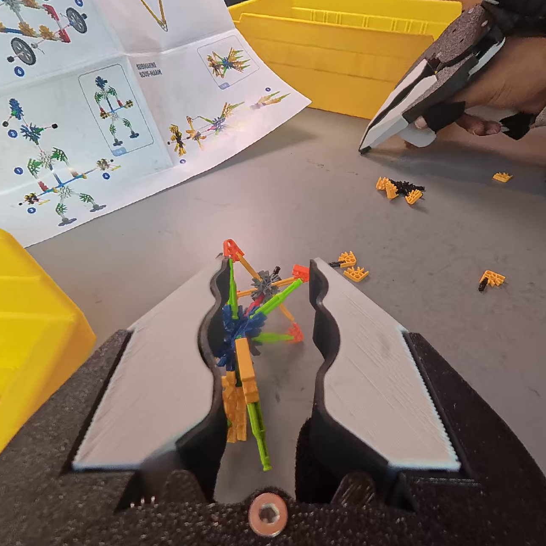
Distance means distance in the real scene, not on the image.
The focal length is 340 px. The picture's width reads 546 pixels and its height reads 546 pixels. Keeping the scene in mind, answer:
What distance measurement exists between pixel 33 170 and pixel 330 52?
1.196 ft

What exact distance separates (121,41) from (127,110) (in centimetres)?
6.2

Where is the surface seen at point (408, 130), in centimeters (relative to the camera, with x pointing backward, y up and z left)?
(-38.9, 15.5, -14.8)

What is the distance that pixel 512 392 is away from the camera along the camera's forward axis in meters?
0.204

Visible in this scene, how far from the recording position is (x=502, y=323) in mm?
242

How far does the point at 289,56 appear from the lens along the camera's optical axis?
1.561ft

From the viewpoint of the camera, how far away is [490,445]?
64mm

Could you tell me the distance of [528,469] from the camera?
2.36 inches

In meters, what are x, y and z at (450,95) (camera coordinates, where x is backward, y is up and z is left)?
(-0.344, 0.170, -0.172)

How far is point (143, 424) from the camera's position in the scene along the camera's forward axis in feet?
0.221

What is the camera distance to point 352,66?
17.62 inches

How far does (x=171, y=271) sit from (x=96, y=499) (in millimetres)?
236

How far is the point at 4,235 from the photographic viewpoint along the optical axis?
0.153m

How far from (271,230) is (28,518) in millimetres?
280

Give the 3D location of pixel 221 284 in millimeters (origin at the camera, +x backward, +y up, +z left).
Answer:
(-124, -5, 19)

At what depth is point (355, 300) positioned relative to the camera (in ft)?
0.356

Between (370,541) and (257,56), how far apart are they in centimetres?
56.4
